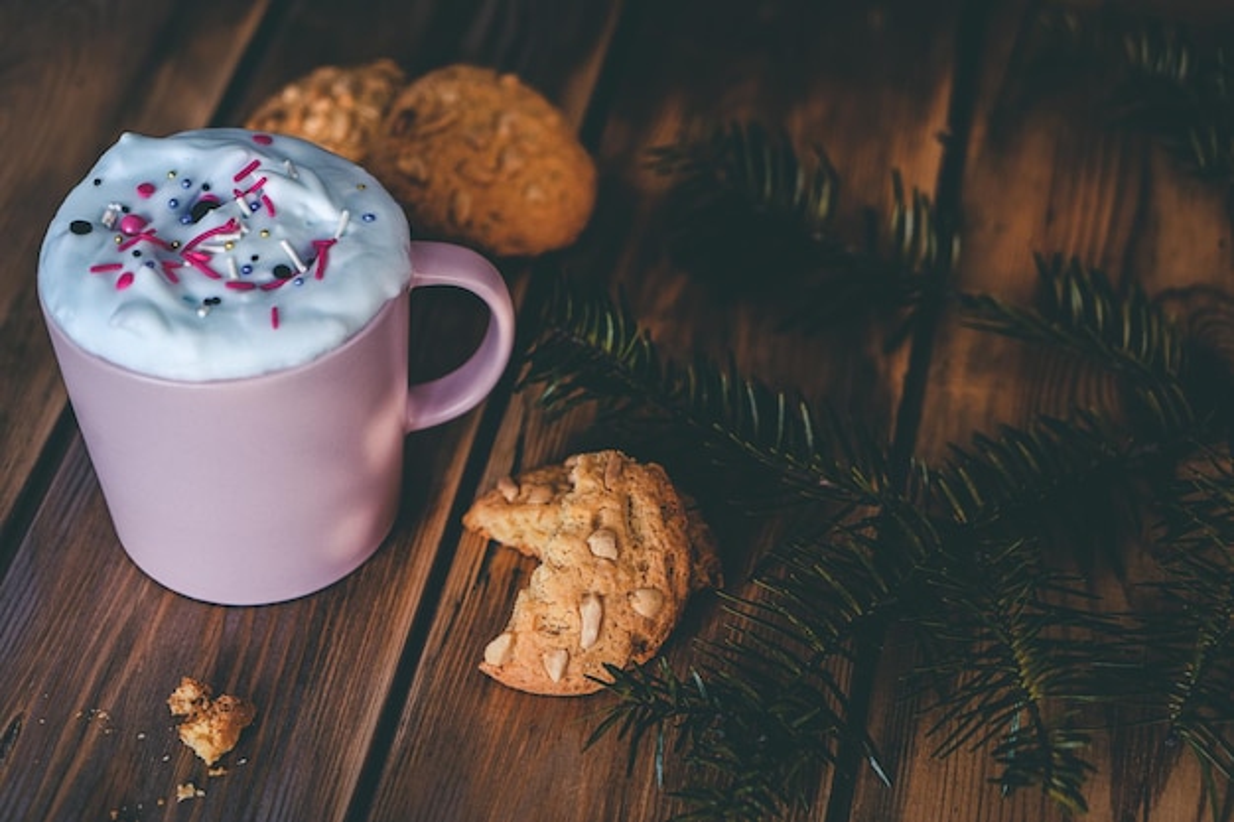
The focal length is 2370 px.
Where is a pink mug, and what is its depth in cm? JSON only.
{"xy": [276, 448], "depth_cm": 56.3}
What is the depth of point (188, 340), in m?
0.535
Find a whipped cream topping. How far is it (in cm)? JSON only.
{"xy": [219, 255], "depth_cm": 55.4}
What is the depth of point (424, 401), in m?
0.616
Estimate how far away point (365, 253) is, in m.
0.559
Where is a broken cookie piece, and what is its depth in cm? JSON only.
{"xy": [592, 568], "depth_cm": 59.2}
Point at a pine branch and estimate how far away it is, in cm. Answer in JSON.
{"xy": [694, 401], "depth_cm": 62.0}
